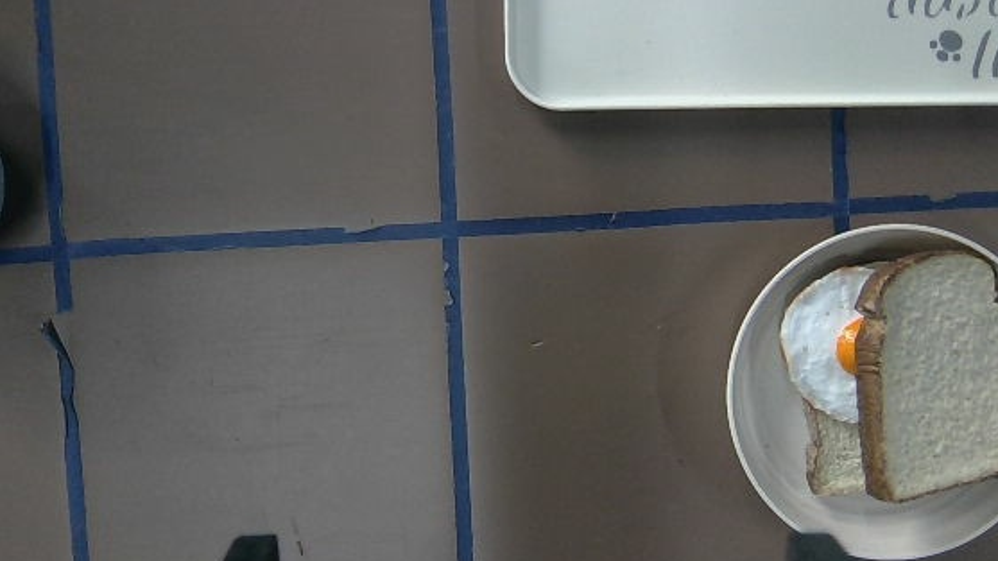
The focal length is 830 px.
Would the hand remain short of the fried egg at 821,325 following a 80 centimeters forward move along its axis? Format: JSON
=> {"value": false}
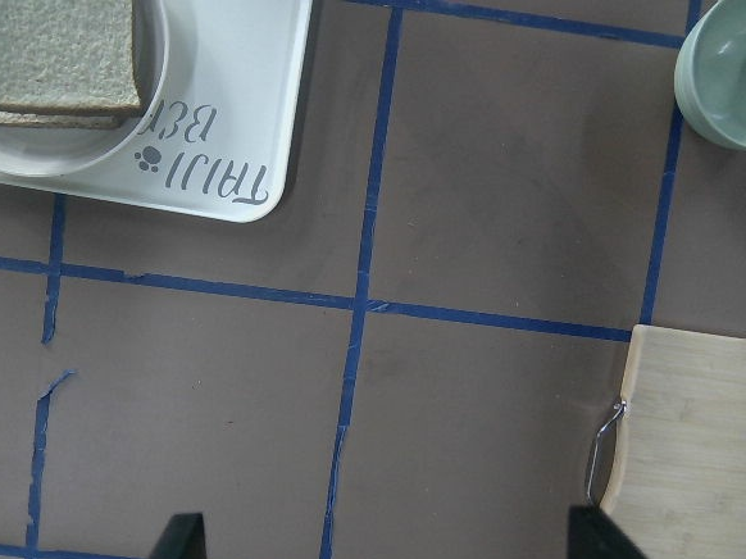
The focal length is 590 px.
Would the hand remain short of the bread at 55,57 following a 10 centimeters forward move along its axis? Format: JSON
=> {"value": true}
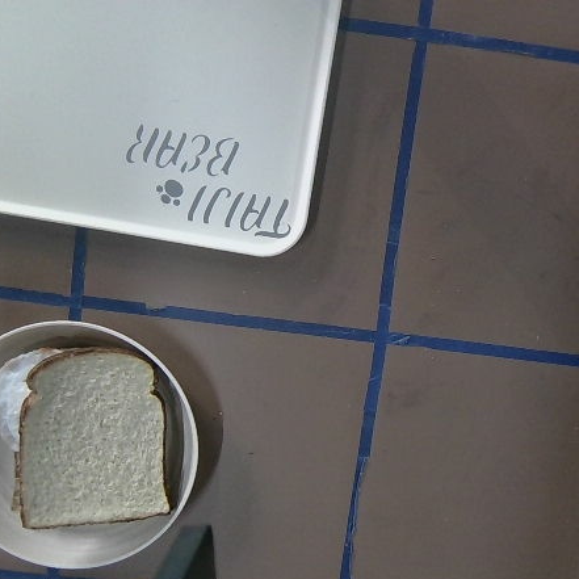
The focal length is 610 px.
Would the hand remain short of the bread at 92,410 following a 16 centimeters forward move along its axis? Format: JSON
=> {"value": true}
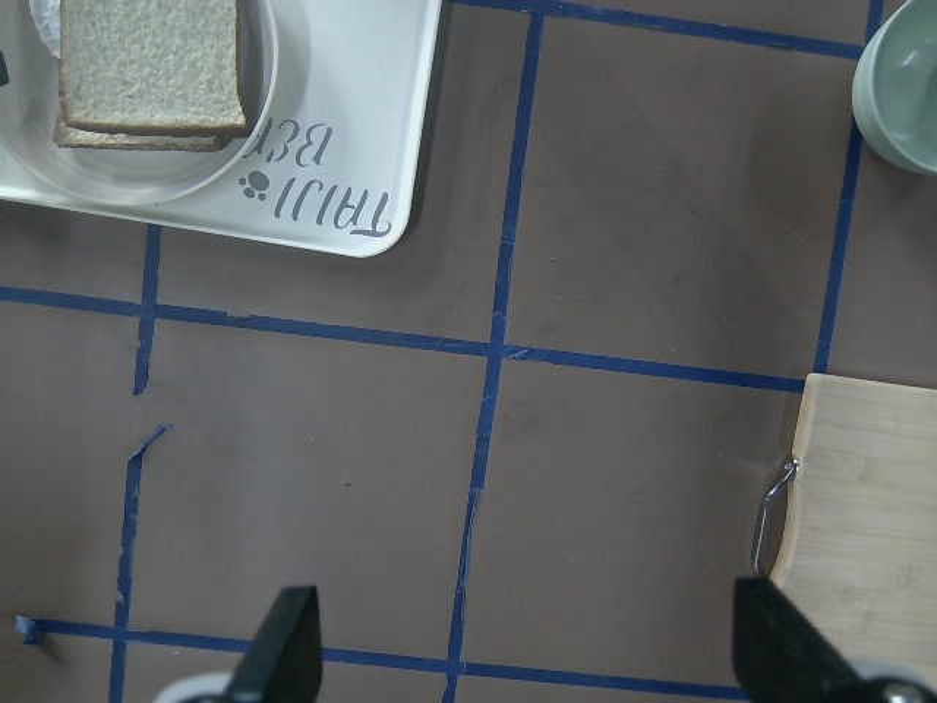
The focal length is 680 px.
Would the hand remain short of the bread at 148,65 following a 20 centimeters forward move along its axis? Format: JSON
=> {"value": true}
